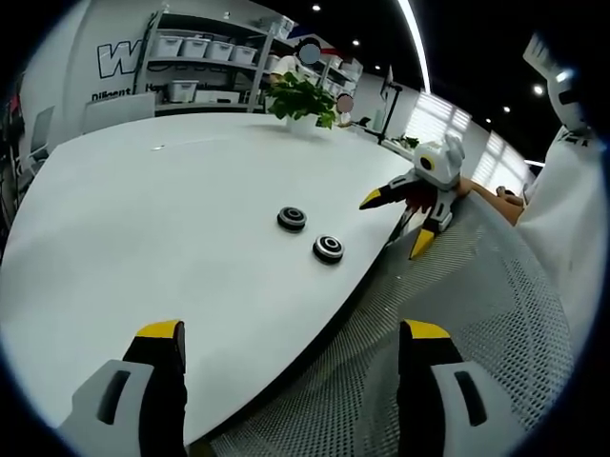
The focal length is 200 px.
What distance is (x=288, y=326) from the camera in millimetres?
183

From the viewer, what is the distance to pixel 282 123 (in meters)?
1.111

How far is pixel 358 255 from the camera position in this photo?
299 mm

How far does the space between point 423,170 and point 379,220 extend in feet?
0.545

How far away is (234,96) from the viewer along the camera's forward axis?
7.070 ft

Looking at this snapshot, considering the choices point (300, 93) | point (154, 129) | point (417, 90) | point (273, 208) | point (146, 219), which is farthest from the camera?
point (417, 90)

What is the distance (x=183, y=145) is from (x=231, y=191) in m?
0.308

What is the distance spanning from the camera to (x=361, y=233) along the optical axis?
34.9cm

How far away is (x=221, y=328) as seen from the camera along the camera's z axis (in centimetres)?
16.0

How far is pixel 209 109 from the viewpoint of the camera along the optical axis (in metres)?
2.150

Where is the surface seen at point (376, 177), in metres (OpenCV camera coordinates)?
(0.279, -0.198, 0.681)

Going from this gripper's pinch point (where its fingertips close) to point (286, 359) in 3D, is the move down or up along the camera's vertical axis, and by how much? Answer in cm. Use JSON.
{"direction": "down", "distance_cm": 5.6}

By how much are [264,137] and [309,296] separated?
67.4cm

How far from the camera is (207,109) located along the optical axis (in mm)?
2139

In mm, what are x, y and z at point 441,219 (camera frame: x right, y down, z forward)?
(208, -18, 241)

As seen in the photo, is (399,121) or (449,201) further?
(399,121)

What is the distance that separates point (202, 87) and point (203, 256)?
2.936 metres

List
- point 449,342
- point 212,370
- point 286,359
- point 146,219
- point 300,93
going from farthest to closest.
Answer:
point 300,93, point 146,219, point 286,359, point 212,370, point 449,342

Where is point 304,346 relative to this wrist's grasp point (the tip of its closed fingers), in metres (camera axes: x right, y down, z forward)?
(0.001, 0.049, 0.053)

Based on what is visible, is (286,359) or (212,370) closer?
(212,370)

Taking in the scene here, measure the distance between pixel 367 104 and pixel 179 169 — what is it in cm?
593.7

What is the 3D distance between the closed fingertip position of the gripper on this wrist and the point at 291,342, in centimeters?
7.1

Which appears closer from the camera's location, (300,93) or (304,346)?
(304,346)

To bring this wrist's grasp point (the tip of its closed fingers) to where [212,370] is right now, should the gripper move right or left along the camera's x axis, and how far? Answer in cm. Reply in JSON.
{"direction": "left", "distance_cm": 7.6}

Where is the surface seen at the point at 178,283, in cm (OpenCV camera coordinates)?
(-12.6, 5.4, 18.0)

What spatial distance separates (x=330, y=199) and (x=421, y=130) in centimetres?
580.2

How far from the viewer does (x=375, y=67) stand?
389.3 cm
